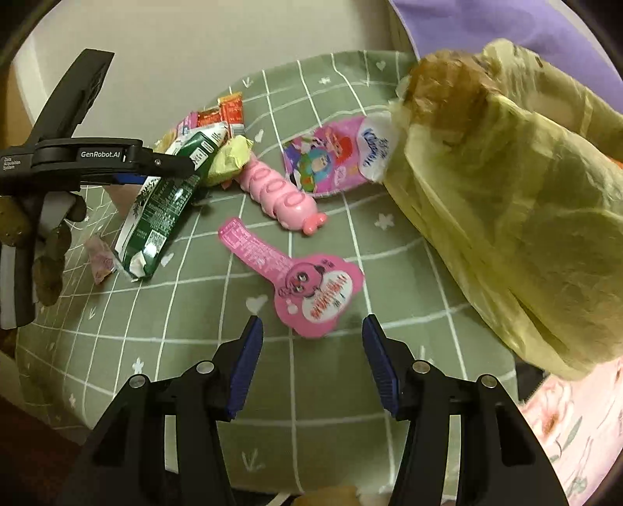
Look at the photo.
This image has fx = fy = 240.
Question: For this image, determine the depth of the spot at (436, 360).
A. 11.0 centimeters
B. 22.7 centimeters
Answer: A

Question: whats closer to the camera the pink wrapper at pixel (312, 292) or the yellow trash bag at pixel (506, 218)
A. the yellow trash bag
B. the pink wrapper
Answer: A

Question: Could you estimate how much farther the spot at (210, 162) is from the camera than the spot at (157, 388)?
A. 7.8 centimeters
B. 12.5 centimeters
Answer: B

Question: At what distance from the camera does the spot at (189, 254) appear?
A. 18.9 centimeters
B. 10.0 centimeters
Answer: A

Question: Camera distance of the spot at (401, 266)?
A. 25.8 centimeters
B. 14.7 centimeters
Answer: B

